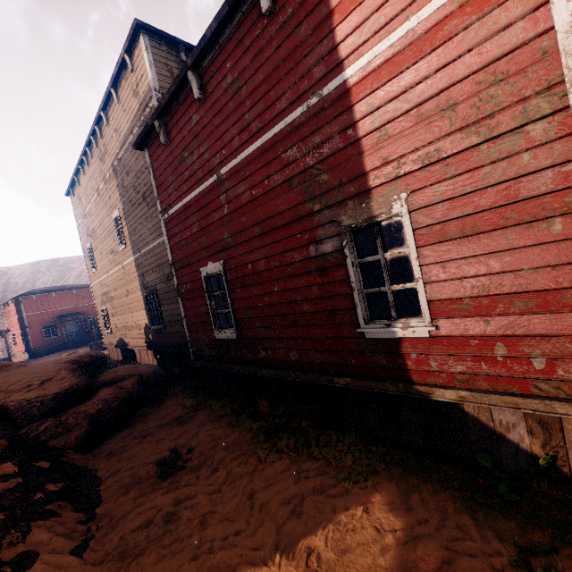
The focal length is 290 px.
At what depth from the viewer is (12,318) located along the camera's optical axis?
112ft

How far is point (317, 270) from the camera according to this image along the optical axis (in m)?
4.43

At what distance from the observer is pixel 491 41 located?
2.62 m

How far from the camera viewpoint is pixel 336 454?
164 inches

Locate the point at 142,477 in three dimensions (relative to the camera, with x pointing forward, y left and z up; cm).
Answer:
(468, 235, -314)

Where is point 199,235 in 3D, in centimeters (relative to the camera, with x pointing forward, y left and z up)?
(668, 202, 118)

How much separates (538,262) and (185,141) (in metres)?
6.68

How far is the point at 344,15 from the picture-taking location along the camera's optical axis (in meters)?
3.49

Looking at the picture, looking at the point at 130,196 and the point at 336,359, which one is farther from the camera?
the point at 130,196

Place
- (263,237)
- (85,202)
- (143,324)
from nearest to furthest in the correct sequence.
(263,237) < (143,324) < (85,202)

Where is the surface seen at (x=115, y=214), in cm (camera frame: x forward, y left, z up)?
(1308, 779, 325)

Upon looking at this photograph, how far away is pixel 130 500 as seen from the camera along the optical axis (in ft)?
13.7

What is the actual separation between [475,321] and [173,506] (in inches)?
176

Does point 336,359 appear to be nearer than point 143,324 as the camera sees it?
Yes

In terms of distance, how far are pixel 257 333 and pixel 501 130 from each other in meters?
4.68

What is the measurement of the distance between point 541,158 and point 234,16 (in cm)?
505

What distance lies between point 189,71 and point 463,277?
6106 mm

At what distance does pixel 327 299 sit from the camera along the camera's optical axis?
440 centimetres

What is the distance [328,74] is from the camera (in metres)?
3.78

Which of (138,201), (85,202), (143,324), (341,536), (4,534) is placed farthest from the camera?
(85,202)

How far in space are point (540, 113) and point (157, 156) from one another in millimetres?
7678

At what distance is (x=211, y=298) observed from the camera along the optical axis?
6.83 m

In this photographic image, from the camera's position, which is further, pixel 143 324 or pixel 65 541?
pixel 143 324
